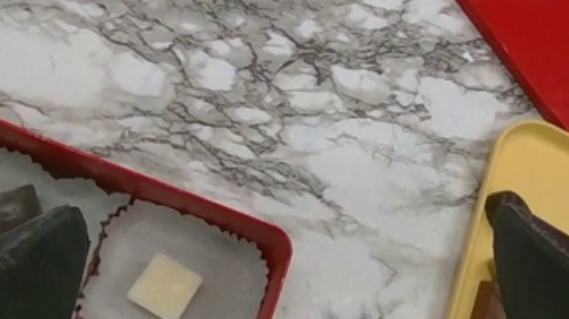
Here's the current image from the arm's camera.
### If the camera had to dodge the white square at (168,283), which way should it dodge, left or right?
right

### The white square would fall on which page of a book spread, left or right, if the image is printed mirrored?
right

